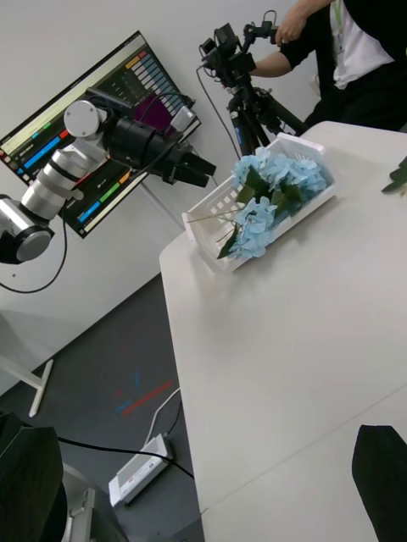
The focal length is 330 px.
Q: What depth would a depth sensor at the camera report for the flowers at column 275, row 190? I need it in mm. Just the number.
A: 765
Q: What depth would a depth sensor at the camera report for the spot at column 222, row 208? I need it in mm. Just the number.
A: 992
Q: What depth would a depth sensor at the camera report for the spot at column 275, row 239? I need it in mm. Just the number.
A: 807
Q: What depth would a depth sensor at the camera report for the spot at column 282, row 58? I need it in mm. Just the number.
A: 1406
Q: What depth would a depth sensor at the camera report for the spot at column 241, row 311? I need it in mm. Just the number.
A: 713
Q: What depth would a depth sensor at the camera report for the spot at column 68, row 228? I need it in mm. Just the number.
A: 2504
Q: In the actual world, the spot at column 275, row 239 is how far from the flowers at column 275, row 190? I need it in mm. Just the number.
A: 115
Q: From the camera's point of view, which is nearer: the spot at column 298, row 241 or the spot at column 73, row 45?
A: spot at column 298, row 241
